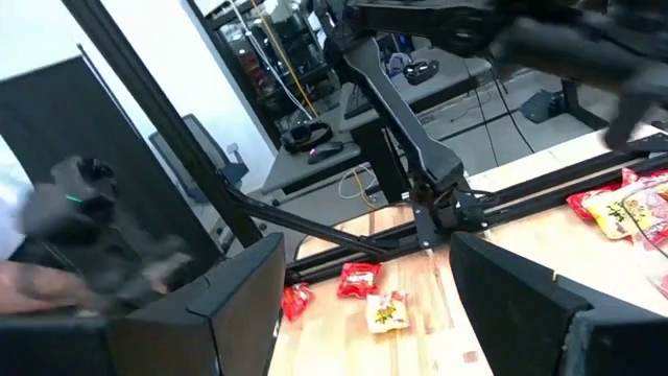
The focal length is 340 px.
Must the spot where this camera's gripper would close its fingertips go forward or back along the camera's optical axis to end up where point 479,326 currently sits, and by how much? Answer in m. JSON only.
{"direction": "back", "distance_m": 0.021}

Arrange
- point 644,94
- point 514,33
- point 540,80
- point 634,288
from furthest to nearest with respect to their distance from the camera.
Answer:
1. point 540,80
2. point 634,288
3. point 514,33
4. point 644,94

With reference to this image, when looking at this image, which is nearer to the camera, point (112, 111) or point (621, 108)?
point (621, 108)

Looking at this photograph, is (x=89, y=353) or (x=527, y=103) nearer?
(x=89, y=353)

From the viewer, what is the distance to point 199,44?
3151 millimetres

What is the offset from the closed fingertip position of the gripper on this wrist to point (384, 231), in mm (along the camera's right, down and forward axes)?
(81, 73, 597)

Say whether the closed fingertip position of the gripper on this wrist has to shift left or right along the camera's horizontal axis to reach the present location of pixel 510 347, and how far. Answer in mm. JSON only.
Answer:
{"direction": "right", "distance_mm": 28}

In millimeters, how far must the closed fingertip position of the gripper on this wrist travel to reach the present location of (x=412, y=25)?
369

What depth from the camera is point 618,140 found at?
243mm

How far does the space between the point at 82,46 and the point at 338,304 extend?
246.4 centimetres

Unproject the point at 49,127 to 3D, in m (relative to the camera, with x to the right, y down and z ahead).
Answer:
(-1.593, -0.326, 1.827)

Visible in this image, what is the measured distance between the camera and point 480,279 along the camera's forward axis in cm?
8.7

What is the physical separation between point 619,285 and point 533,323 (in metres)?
0.482

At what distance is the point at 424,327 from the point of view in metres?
0.499

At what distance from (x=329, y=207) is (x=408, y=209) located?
2.024m

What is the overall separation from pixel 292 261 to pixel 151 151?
2136 mm

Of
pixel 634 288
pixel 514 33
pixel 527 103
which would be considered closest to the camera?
pixel 514 33

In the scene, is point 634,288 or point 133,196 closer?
point 634,288

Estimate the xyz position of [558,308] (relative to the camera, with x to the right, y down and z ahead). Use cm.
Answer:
(4.0, 2.2, 6.1)

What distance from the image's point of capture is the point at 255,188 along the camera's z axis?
354.1 centimetres

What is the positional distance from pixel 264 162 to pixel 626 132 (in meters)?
3.444

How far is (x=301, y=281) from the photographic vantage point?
70.4 cm

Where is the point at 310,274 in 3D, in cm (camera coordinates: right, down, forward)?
(-6.3, 18.1, 70.9)

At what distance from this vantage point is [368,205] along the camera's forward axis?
2.510 metres

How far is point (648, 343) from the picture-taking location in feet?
0.148

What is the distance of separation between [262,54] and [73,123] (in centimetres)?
191.9

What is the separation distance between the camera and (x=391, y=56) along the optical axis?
4.147 ft
